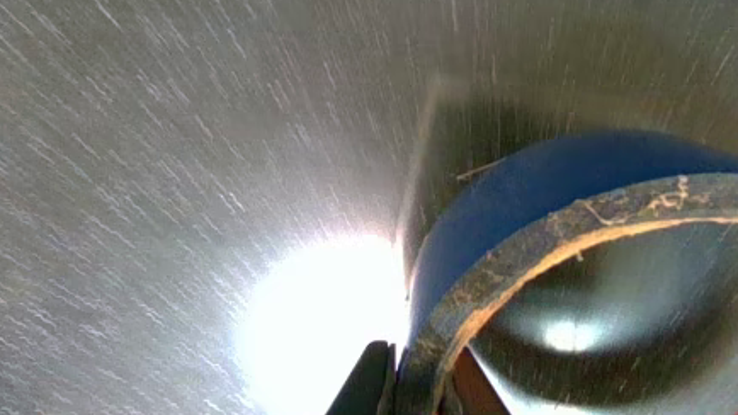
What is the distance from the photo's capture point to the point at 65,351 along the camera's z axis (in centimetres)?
17.8

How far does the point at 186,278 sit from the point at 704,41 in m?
0.151

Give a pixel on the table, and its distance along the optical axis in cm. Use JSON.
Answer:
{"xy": [77, 123], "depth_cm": 16.7}

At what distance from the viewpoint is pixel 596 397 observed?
0.433 feet

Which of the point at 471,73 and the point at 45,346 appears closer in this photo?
the point at 471,73

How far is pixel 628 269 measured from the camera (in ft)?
0.417

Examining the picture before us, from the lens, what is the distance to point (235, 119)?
15.5cm

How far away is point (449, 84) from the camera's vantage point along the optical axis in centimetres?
14.0

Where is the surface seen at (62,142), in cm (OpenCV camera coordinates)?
(-8.9, -1.9, 16.9)

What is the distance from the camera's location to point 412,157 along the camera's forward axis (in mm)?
145

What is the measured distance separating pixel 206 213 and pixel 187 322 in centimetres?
3.3

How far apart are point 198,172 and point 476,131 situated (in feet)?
0.257

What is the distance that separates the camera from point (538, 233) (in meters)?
0.072

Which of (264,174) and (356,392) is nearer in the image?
(356,392)

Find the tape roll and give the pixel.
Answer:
(556, 191)

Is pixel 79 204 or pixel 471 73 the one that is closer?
pixel 471 73

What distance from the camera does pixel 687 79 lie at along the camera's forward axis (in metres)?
0.126

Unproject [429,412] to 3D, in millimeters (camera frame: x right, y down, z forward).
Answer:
(9, 29, 80)

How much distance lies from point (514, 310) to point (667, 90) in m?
0.065
